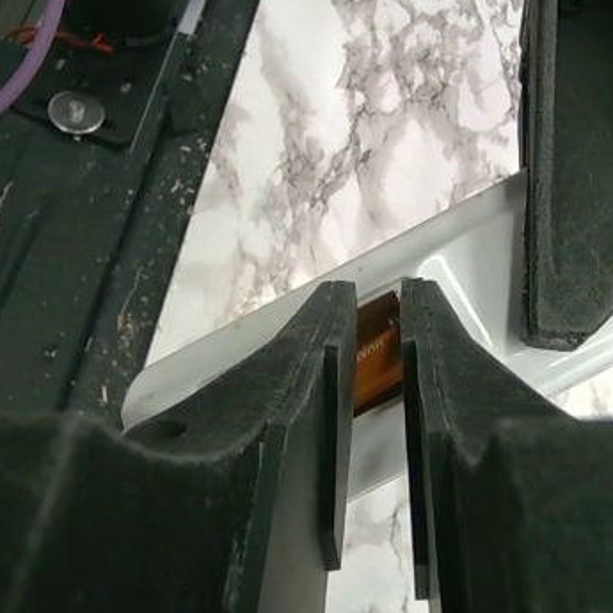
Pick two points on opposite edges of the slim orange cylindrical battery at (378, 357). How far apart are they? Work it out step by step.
Physical span ≈ 2.3 cm
Edges: (378, 299), (378, 406)
Span in the image = 406 - 299 = 107 px
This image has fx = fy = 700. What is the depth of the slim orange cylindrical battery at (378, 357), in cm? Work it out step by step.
Depth = focal length × physical span / span in the image = 700 × 2.3 / 107 = 15.0 cm
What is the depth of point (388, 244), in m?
0.164
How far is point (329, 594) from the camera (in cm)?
33.9
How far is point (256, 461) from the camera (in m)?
0.061
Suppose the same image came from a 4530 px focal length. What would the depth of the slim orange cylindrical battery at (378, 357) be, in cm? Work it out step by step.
Depth = focal length × physical span / span in the image = 4530 × 2.3 / 107 = 97.4 cm
